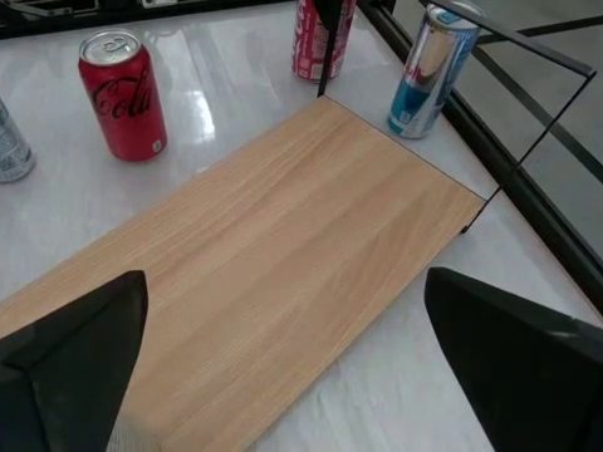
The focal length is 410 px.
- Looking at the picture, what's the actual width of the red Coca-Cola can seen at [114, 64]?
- 6cm or so.
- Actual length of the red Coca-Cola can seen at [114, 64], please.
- around 13cm
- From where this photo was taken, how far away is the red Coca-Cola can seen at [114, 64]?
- Approximately 35cm.
